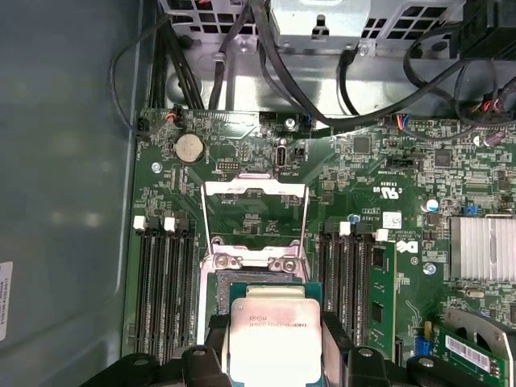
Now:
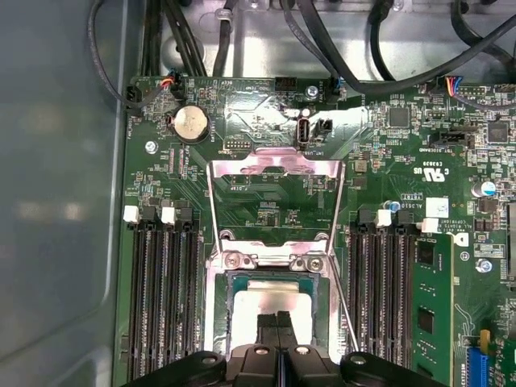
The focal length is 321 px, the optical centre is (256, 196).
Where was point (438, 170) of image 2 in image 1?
[393, 189]
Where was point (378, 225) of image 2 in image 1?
[340, 234]
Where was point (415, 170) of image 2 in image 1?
[374, 189]
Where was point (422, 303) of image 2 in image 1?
[375, 298]
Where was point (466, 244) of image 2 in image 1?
[415, 251]
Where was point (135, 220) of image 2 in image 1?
[142, 227]
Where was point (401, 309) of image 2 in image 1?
[360, 304]
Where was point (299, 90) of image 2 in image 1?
[279, 122]
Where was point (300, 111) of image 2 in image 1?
[279, 140]
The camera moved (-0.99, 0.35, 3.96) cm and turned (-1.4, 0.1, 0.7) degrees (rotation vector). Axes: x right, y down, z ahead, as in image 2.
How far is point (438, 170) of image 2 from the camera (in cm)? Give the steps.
Match in image 1: (393, 189)
Lens distortion: small
Without the rotation = (393, 189) rotated by (1.4, -0.1, -0.7) degrees = (392, 179)
Parallax in x = 392 − 438 = -46 px
Pixels from centre = 392 − 256 = 136 px
Depth = (focal length × move right − pixels from centre × move ahead) ÷ parallax = (321 × (-0.99) − 136 × 3.96) ÷ (-46) = (-317.79 − 538.56) ÷ (-46) = -856.35 ÷ (-46) = 18.6 cm
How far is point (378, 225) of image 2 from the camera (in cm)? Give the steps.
Match in image 1: (340, 234)
Lens distortion: small
Without the rotation = (340, 234) rotated by (1.4, -0.1, -0.7) degrees = (340, 225)
Parallax in x = 340 − 378 = -38 px
Pixels from centre = 340 − 256 = 84 px
Depth = (focal length × move right − pixels from centre × move ahead) ÷ parallax = (321 × (-0.99) − 84 × 3.96) ÷ (-38) = (-317.79 − 332.64) ÷ (-38) = -650.43 ÷ (-38) = 17.1 cm
